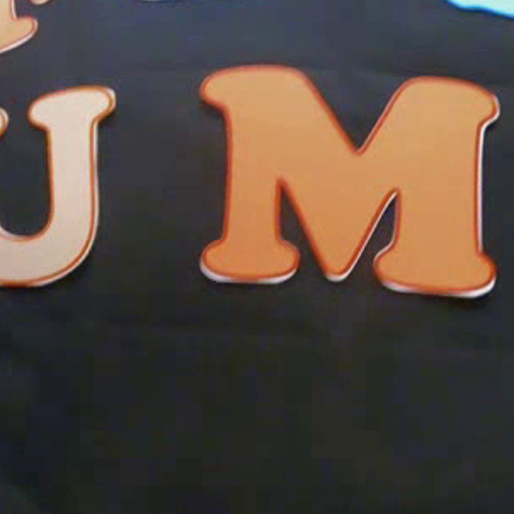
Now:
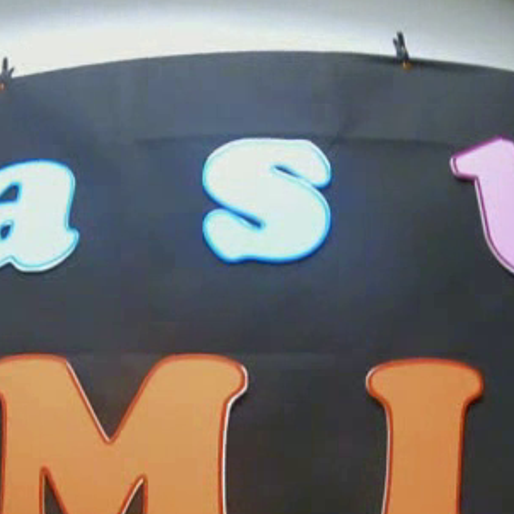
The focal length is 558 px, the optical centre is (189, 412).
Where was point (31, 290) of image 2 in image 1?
[238, 14]
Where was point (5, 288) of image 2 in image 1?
[204, 13]
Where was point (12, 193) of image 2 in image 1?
out of view
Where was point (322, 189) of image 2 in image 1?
out of view
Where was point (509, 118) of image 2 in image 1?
out of view
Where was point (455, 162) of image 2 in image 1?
out of view
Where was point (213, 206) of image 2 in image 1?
out of view
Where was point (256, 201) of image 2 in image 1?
out of view
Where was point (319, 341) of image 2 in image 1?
out of view
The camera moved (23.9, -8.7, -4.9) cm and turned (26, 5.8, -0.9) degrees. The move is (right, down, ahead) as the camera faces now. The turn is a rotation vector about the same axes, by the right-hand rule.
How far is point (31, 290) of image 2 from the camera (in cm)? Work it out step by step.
Same point in image 1: (238, 14)
Lens distortion: too large to triangulate
Estimated depth ~ 78.1 cm
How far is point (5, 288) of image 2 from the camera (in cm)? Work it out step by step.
Same point in image 1: (204, 13)
Lens distortion: too large to triangulate
Estimated depth ~ 78.8 cm
